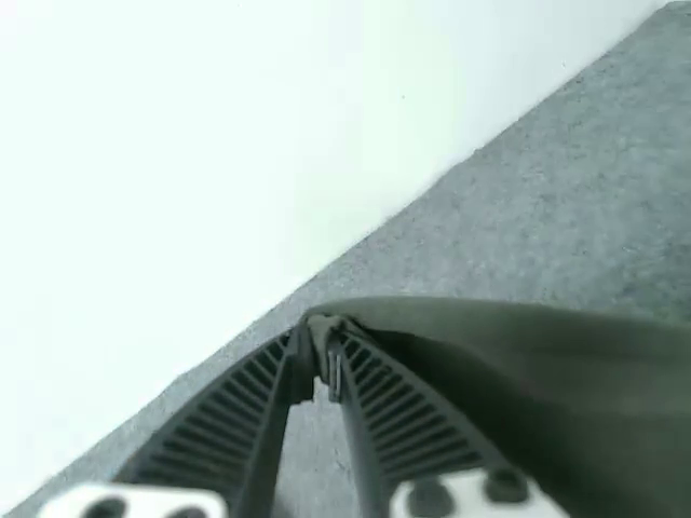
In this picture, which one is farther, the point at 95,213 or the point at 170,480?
the point at 95,213

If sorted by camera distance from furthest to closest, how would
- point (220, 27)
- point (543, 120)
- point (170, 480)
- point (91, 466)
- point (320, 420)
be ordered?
point (543, 120) → point (91, 466) → point (320, 420) → point (220, 27) → point (170, 480)

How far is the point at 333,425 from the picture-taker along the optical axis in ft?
1.517

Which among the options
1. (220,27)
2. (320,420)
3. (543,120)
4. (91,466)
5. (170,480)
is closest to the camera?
(170,480)

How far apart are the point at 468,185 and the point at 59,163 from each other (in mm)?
440

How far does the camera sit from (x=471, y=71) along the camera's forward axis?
1.870 feet

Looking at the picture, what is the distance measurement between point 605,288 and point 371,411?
0.420m

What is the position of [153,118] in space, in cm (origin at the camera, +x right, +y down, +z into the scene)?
(-16.9, -12.6, 43.4)

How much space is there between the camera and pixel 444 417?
9.2 cm

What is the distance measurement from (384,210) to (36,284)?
381 mm

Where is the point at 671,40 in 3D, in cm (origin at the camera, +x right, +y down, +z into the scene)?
(42.8, -28.8, 63.5)

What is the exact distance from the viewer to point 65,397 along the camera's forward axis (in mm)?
520

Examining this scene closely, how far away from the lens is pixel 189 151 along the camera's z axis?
1.517 feet

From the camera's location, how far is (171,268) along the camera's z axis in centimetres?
50.9

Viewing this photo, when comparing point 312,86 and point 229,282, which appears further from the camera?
point 229,282

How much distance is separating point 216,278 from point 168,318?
0.067 meters

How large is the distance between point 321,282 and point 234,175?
0.569 feet

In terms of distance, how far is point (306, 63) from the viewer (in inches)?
18.68

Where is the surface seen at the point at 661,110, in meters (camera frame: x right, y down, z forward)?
(0.365, -0.172, 0.562)

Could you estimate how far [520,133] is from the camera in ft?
2.075

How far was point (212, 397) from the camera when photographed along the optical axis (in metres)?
0.099

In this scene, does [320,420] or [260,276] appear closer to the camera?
[320,420]

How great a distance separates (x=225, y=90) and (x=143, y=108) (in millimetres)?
74
